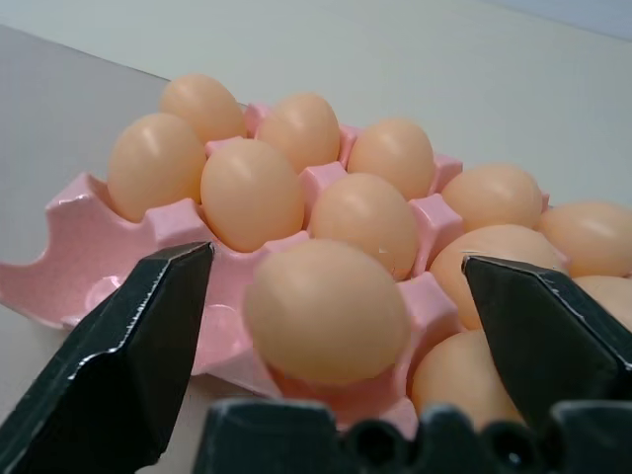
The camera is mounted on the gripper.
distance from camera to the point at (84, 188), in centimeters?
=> 14.9 centimeters
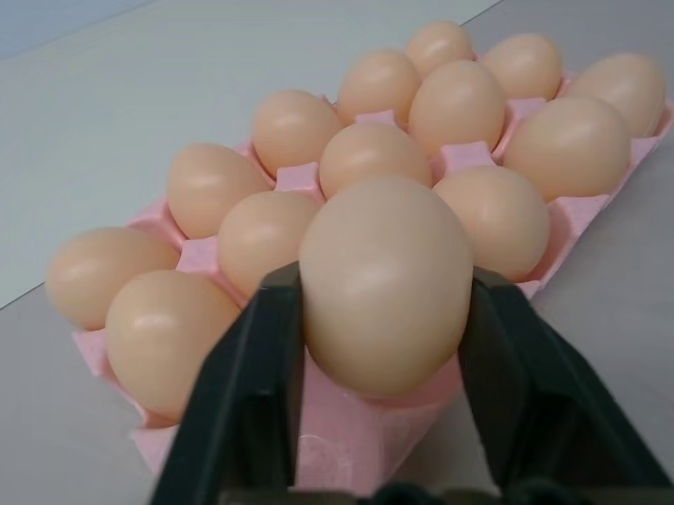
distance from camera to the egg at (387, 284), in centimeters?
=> 7.7 centimeters
